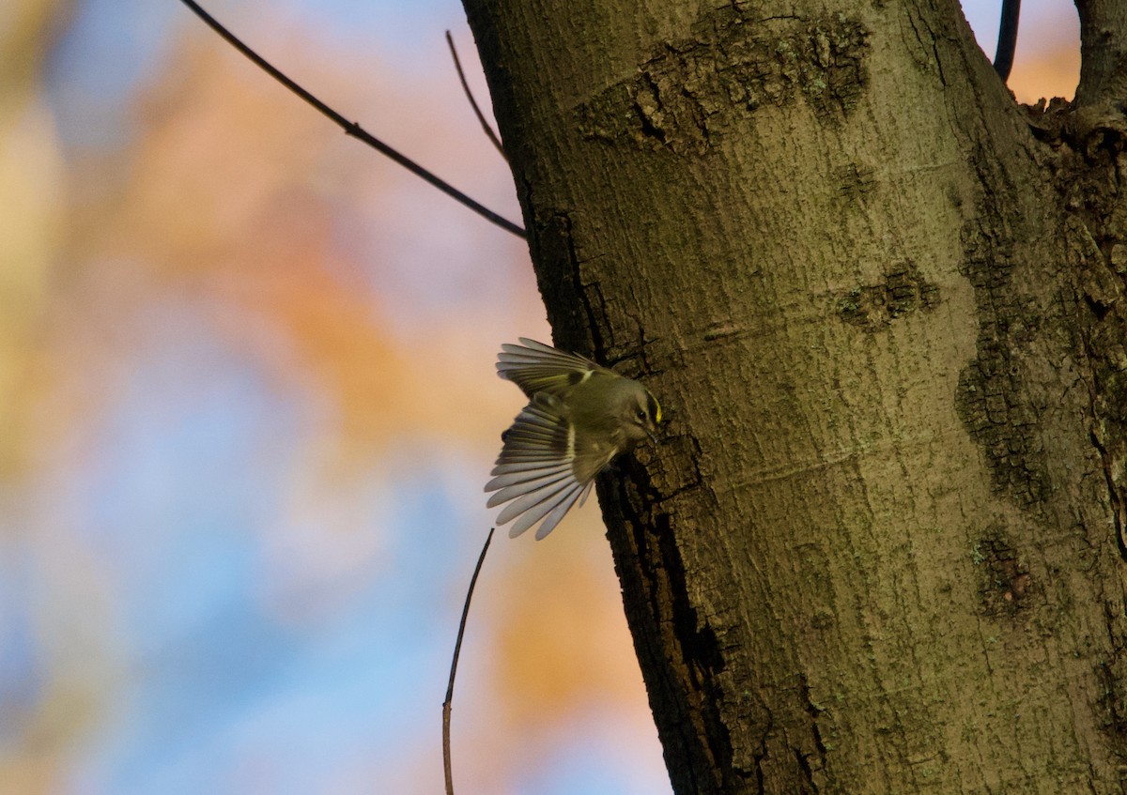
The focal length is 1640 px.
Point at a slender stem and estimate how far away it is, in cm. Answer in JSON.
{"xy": [455, 669], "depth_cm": 55.6}
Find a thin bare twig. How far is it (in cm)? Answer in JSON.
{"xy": [473, 100], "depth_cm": 65.4}
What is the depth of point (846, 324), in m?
0.466
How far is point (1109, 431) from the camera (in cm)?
48.8
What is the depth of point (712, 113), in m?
0.474
